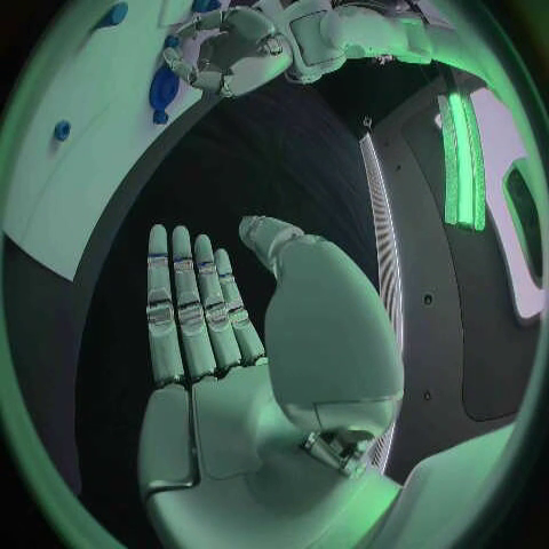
> Am I right that pixel x=361, y=235 is closer to the camera than pixel x=156, y=151, or not? (Y/N)
N.
> Which has more distance from the camera: pixel x=154, y=146 or pixel x=388, y=206?
Pixel x=388, y=206.
> Work out whether pixel x=408, y=294 or pixel x=383, y=261 is the more distant one.
Pixel x=383, y=261.
> In this picture, how far from the camera is pixel x=397, y=219?
149 centimetres.
